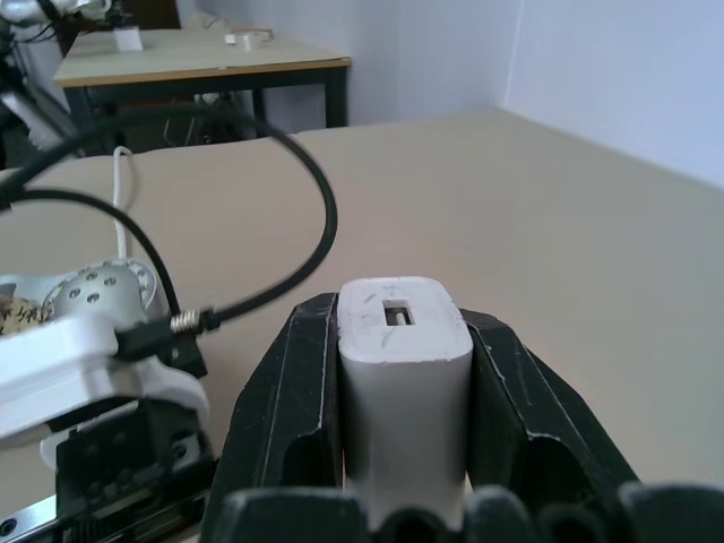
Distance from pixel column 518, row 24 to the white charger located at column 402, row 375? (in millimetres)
864 millimeters
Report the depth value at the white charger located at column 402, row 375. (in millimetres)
69 millimeters
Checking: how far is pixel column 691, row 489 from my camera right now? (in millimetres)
48 millimeters
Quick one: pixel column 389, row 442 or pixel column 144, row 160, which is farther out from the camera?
pixel column 144, row 160
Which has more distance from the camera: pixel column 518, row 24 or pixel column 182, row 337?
pixel column 518, row 24
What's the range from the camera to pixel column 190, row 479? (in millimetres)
181 millimeters
